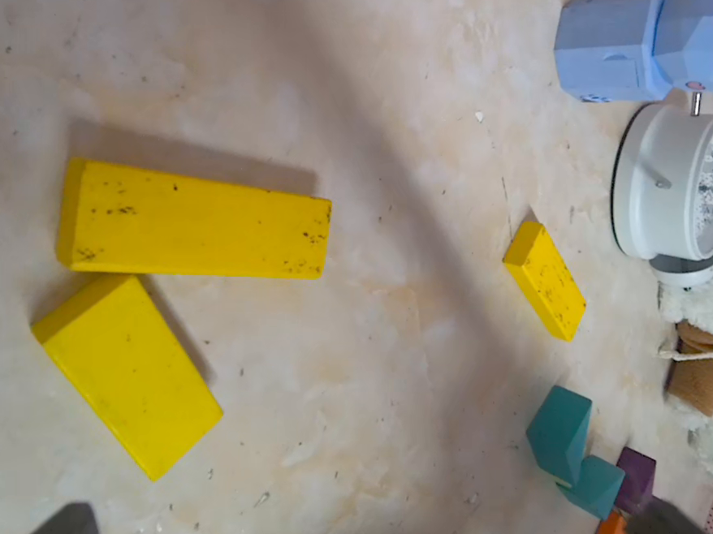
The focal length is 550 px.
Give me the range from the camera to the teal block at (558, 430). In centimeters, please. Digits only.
37.1
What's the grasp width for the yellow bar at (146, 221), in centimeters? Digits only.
2.8
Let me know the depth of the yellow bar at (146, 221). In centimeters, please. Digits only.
16.5
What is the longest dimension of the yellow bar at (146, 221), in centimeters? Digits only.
9.0
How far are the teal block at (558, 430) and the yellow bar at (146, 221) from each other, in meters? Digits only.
0.314
